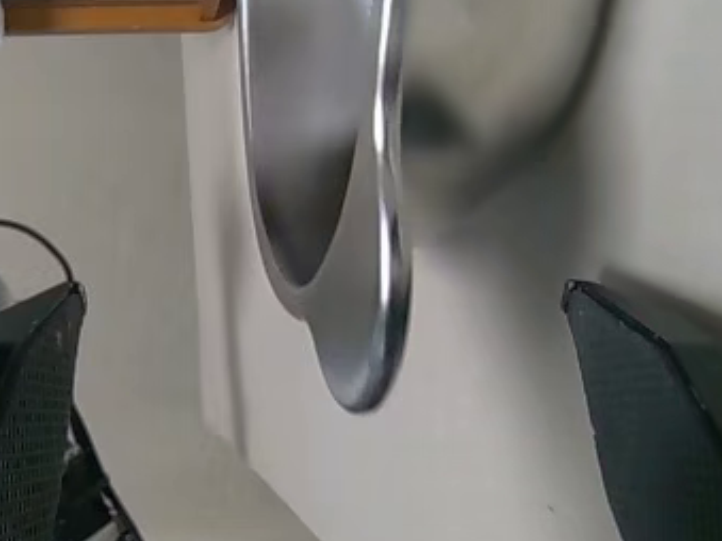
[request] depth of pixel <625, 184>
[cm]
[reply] 12.2 cm.
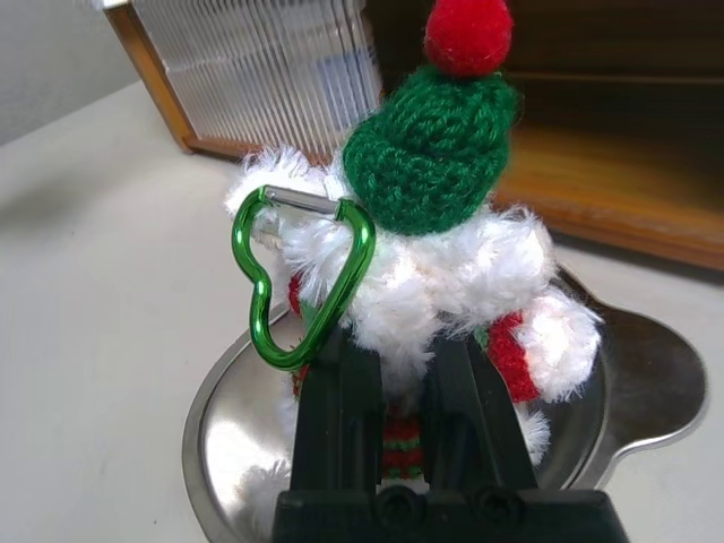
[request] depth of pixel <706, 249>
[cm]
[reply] 18.2 cm.
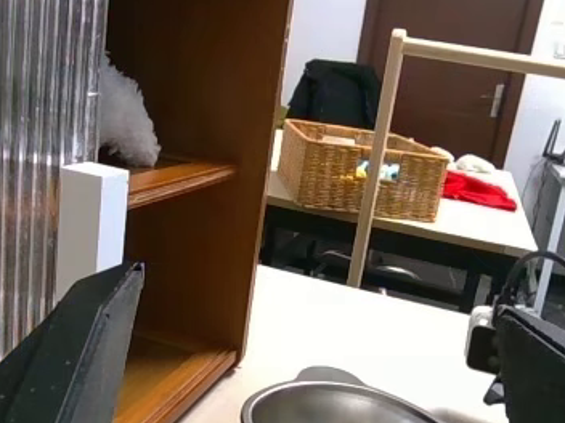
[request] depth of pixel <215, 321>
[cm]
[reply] 49.1 cm.
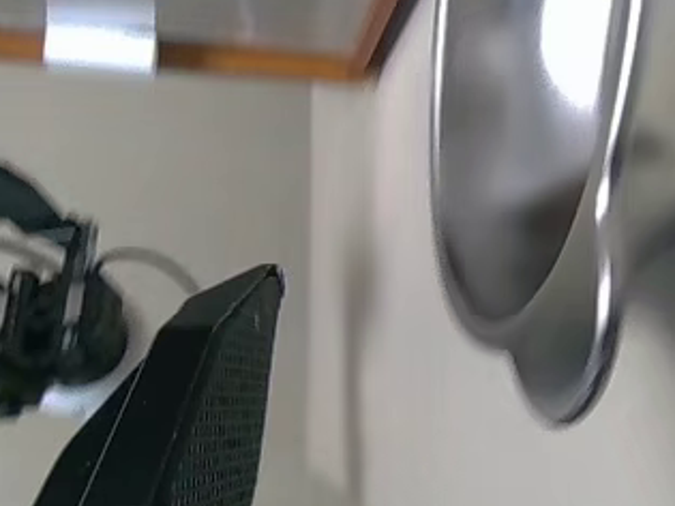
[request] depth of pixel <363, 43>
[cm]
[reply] 48.4 cm.
